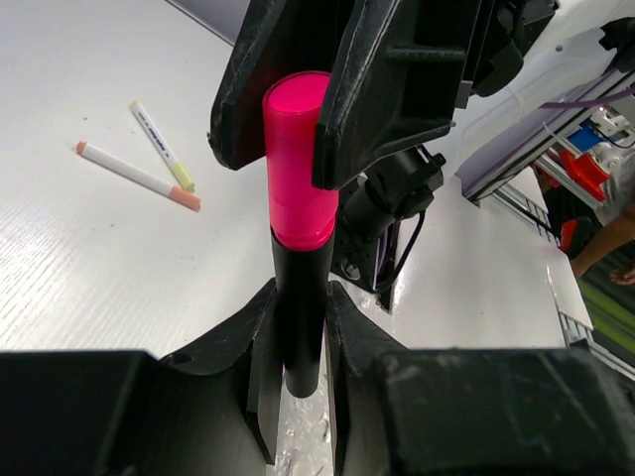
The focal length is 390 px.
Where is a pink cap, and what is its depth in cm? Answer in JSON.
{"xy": [303, 210], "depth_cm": 8.8}
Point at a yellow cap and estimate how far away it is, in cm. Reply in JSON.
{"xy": [177, 169], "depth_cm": 41.2}
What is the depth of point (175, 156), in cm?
41.9
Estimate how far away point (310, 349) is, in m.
0.13
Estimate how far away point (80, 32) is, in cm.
45.6
